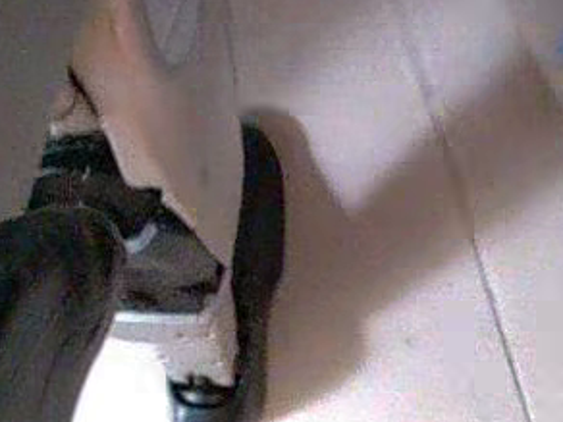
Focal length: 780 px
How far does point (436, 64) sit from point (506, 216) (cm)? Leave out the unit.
12.2
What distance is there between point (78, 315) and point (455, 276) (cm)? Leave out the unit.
47.9
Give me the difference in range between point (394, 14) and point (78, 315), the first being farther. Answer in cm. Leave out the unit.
49.2
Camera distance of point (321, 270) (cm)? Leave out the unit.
56.5
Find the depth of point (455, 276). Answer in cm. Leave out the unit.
54.3
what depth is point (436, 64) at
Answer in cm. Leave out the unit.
56.7
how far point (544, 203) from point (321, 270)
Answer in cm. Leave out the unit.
16.5
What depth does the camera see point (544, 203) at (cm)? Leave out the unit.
54.4
